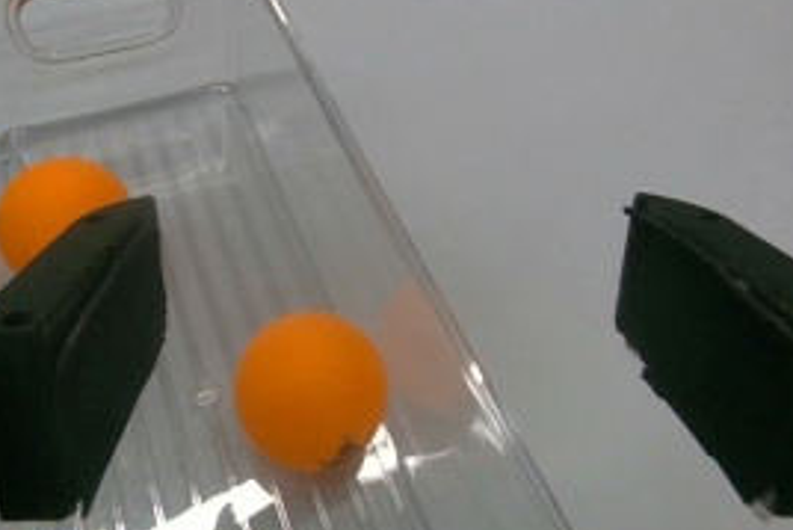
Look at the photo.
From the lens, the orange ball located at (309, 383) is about 15.9 centimeters away.
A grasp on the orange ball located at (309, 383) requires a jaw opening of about 3.9 centimeters.
